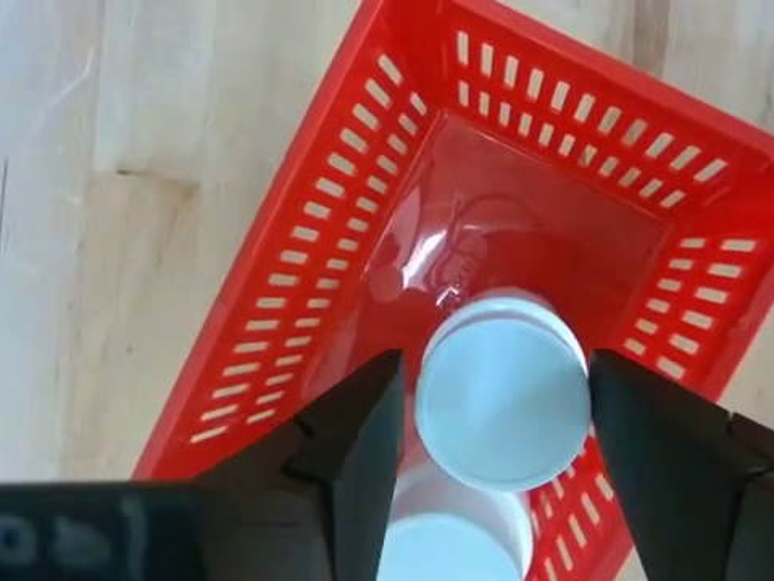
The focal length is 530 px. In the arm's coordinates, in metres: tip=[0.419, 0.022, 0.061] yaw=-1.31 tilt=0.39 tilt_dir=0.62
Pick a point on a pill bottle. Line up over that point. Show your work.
Pill bottle: at (502, 388)
Going straight down, the gripper lands at: (511, 375)
Gap right in the image: about -0.001 m
Gap up in the image: about 0.000 m
Image right, in the arm's axes = (cos(yaw), sin(yaw)) = (cos(-1.31), sin(-1.31)) = (0.258, -0.966)
Image up, in the arm's axes = (-sin(yaw), cos(yaw)) = (0.966, 0.258)
Move = gap right * image right + gap up * image up = -0.001 * (0.258, -0.966) + 0.000 * (0.966, 0.258) = (0.000, 0.001) m
Goal = tip + move = (0.419, 0.022) + (0.000, 0.001) = (0.419, 0.023) m
Distance to move = sqrt(0.000^2 + 0.001^2) = 0.001 m
Already lined up (within 0.02 m)? 0.001 < 0.02, so yes
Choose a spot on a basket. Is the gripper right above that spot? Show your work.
Basket: at (478, 179)
Going straight down, the gripper lands at: (511, 375)
Gap right in the image: about -0.014 m
Gap up in the image: about 0.055 m
Image right, in the arm's axes = (cos(yaw), sin(yaw)) = (cos(-1.31), sin(-1.31)) = (0.258, -0.966)
Image up, in the arm's axes = (-sin(yaw), cos(yaw)) = (0.966, 0.258)
Move = gap right * image right + gap up * image up = -0.014 * (0.258, -0.966) + 0.055 * (0.966, 0.258) = (0.050, 0.028) m
Goal = tip + move = (0.419, 0.022) + (0.050, 0.028) = (0.469, 0.050) m
Distance to move = sqrt(0.050^2 + 0.028^2) = 0.057 m
Lined up (within 0.02 m)? 0.057 >= 0.02, so no
